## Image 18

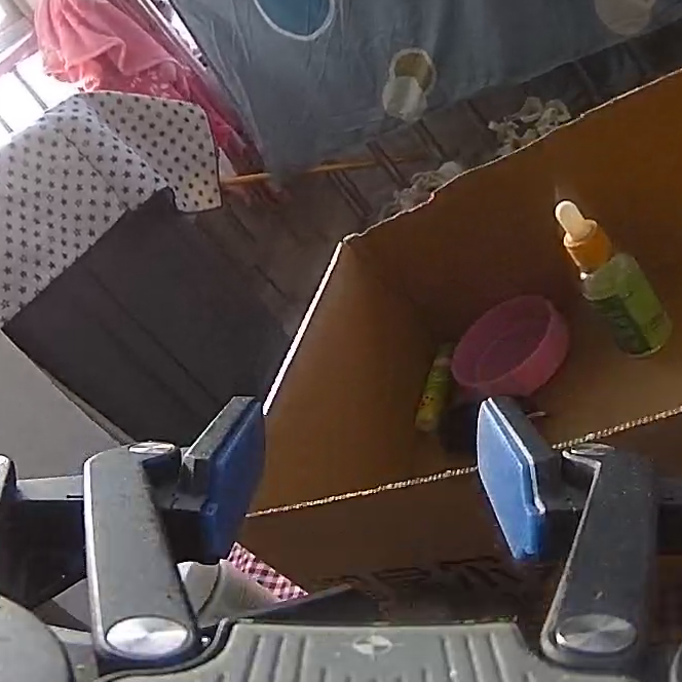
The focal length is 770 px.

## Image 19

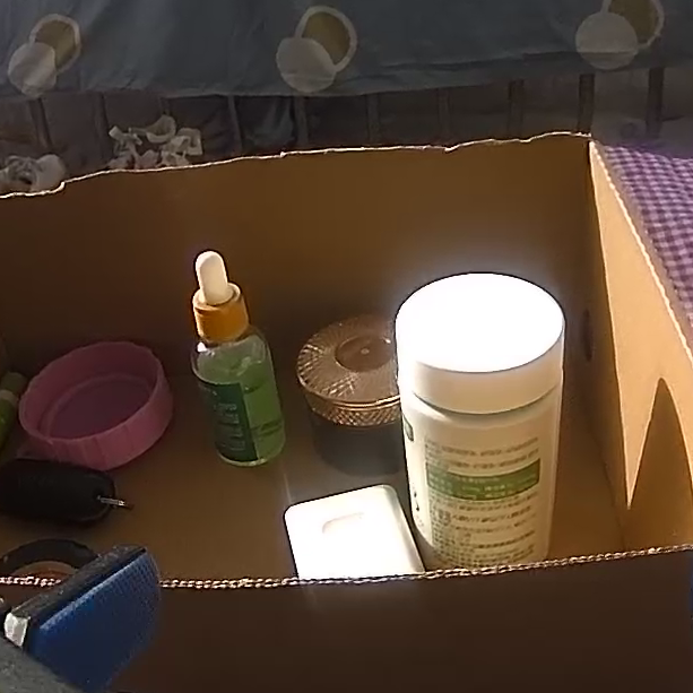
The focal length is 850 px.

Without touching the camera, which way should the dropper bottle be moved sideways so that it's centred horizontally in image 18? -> left
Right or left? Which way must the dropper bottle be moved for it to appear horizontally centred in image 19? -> right
